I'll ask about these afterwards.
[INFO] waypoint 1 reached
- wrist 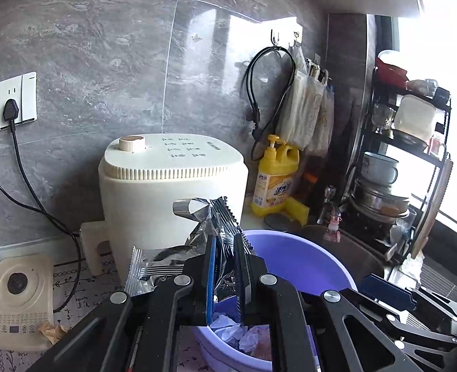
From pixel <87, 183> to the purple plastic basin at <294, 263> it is 40.3 cm.
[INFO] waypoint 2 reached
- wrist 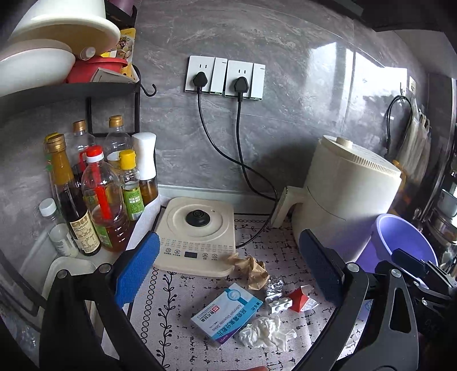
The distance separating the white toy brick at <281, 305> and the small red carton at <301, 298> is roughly 3.7 cm.
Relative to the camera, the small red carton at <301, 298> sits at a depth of 23.3 cm.
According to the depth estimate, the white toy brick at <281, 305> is 23.4 cm from the camera.
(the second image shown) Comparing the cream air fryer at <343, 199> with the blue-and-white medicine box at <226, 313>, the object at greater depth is the cream air fryer.
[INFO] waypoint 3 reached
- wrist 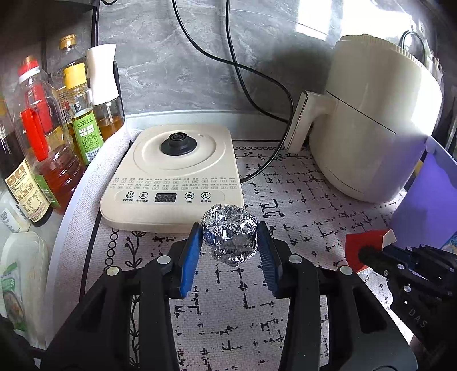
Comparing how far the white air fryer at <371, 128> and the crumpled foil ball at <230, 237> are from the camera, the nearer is the crumpled foil ball.
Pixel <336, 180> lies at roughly 24.4 cm from the camera.
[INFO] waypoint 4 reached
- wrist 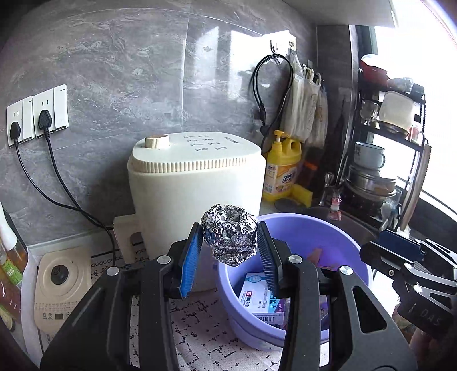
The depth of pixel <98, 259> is 30.9 cm.
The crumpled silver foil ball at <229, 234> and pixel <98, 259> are 40.8 cm apart.
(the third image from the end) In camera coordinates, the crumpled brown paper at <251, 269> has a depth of 26.0 cm.
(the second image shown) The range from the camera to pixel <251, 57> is 32.9 cm.
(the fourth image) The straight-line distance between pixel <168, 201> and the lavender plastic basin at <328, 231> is 23.3 cm.
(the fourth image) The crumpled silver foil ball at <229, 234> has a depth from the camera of 10.6 cm.
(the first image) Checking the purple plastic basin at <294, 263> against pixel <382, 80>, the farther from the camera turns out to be pixel <382, 80>.
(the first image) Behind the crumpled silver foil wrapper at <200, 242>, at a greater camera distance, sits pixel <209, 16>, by 20.3 cm.
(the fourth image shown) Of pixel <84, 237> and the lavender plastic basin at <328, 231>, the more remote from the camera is pixel <84, 237>.
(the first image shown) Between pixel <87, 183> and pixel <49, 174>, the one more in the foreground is pixel <49, 174>.
